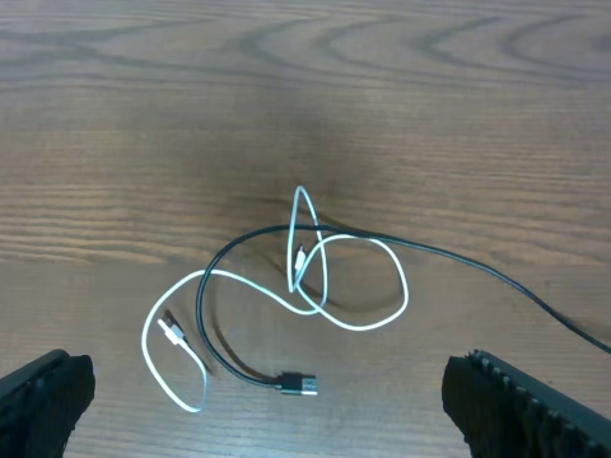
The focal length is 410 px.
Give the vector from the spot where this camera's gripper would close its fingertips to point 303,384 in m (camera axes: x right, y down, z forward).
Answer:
(0.007, 0.097, 0.253)

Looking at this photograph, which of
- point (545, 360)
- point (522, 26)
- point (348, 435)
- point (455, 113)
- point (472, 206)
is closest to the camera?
point (348, 435)

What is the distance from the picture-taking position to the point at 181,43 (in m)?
0.457

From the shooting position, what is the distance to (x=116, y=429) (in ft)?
1.091

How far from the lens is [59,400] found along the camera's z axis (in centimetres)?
7.8

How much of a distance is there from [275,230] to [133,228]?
0.138 metres

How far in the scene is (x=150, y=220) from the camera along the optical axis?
39.0cm

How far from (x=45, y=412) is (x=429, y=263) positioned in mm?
356

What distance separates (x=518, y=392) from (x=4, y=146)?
50.0 centimetres

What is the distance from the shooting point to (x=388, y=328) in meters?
0.370

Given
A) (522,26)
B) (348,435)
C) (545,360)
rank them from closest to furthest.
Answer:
(348,435)
(545,360)
(522,26)

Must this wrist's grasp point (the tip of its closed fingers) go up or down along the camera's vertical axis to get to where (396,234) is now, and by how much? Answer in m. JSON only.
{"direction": "up", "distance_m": 0.028}

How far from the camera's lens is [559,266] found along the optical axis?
396 millimetres

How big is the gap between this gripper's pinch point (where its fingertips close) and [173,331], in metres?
0.285

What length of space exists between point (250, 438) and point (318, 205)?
0.704 feet

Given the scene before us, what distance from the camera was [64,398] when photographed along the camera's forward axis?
80 mm

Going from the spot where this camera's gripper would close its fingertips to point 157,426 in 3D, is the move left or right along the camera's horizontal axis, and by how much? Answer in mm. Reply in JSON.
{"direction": "left", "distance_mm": 115}

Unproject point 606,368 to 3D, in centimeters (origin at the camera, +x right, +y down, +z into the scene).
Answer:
(25.3, 11.8, 37.0)

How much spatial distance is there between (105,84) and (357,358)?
0.386 meters

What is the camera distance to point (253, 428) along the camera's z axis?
0.339 metres

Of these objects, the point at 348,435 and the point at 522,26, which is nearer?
the point at 348,435

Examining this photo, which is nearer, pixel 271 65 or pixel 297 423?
pixel 297 423

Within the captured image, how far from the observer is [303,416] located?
345 millimetres

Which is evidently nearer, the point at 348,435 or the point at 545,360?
the point at 348,435

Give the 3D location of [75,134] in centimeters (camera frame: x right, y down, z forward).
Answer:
(-24.3, -10.0, 41.6)

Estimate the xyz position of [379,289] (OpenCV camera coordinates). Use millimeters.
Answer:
(66, 55, 381)
